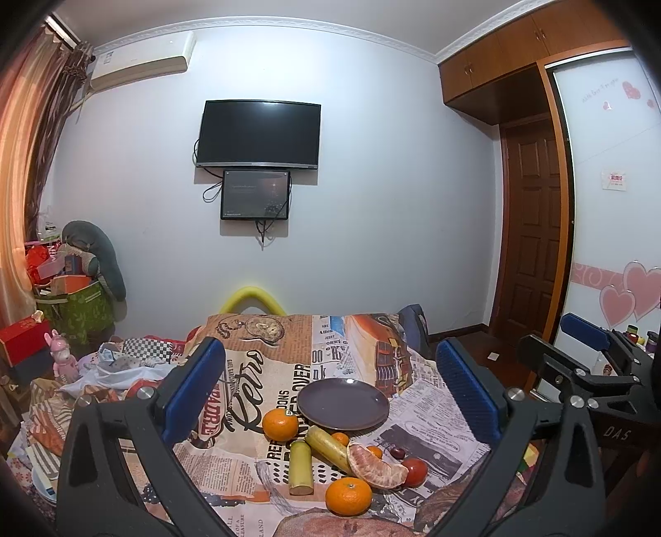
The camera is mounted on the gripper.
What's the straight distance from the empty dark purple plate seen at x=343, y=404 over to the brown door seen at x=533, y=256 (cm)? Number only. 202.9
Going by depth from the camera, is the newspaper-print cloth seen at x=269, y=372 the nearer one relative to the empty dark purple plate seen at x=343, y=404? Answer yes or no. No.
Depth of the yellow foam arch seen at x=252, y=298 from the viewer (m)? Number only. 1.488
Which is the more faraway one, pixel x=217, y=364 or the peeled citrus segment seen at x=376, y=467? peeled citrus segment seen at x=376, y=467
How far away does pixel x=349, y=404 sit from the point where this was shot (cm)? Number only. 48.9
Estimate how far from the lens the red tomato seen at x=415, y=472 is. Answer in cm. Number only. 27.0
